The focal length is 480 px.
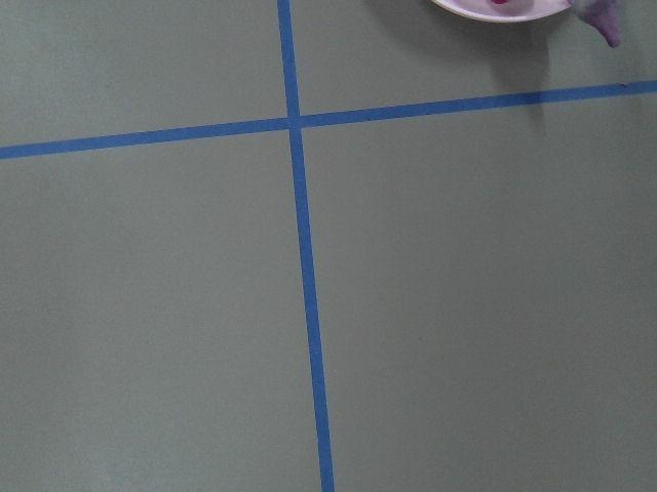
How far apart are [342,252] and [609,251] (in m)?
0.21

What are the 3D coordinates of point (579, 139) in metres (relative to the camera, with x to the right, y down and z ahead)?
(0.201, -0.087, 0.381)

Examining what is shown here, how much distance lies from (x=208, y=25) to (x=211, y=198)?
144 mm

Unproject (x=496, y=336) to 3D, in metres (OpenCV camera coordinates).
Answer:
(0.133, 0.070, 0.378)

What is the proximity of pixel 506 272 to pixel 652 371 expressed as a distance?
0.14 metres

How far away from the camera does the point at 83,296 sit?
39.1cm

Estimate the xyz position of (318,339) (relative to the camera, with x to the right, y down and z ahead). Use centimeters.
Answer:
(-0.8, 7.4, 38.3)

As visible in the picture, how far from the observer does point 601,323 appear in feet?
1.23

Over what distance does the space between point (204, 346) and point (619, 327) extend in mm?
331

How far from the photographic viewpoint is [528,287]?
1.243 feet

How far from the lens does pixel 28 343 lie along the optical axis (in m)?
0.39

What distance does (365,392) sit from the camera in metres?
0.38

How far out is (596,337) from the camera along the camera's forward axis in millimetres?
376

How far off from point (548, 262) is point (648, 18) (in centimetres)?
21.4

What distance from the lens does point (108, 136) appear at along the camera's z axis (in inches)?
15.51

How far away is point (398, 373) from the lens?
380 millimetres

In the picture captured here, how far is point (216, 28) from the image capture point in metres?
0.39

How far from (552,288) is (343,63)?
24.8 centimetres
